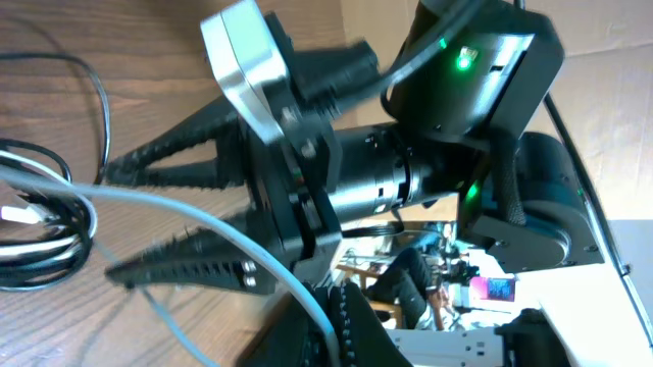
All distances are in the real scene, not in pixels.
The Euclidean distance from point [145, 173] to point [85, 214] measures 5.9 in.
Out of point [165, 82] and point [145, 173], closest to the camera is point [145, 173].
Measured from the camera, point [601, 119] is 29.5 in away.
